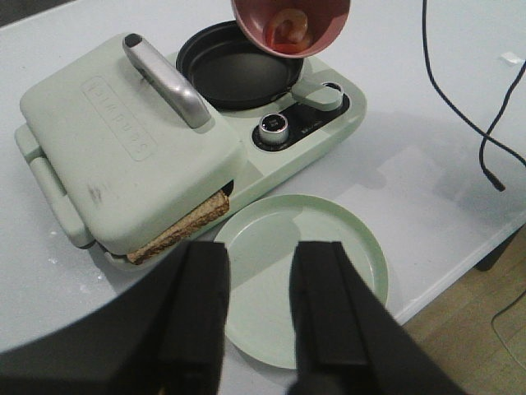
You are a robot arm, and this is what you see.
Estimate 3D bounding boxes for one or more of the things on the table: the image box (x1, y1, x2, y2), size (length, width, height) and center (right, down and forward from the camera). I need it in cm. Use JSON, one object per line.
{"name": "light green sandwich maker", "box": [15, 34, 366, 262], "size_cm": [36.2, 24.3, 15.8], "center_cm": [-7.9, -10.1, 46.6]}

